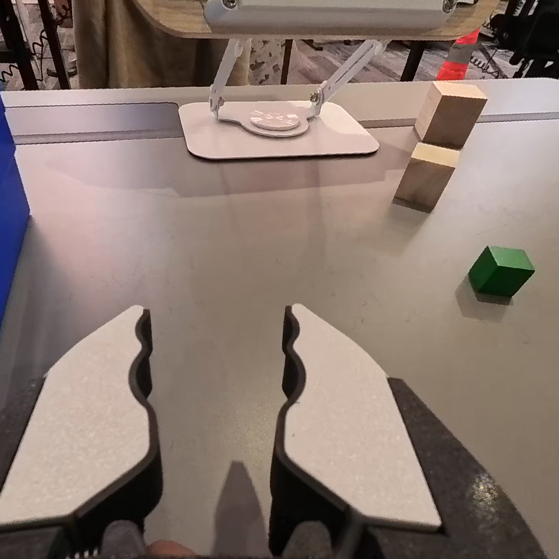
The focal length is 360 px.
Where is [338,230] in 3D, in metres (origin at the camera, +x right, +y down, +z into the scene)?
(0.048, -0.039, 0.338)

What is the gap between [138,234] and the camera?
0.970 feet

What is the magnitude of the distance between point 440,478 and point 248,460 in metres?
0.123

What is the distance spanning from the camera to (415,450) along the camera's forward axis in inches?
2.91

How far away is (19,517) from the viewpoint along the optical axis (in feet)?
0.160

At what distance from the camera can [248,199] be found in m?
0.360

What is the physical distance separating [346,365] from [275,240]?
0.225 meters

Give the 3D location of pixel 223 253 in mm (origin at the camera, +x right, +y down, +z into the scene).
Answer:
(-47, -19, 292)

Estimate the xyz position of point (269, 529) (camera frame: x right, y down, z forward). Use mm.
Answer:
(-4, 111, 147)

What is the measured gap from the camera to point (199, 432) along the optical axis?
17.5 centimetres

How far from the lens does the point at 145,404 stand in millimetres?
82

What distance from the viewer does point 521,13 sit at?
2.710m

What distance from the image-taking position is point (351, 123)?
20.67 inches

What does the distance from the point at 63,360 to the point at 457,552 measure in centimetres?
9.3

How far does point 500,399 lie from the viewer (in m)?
0.225
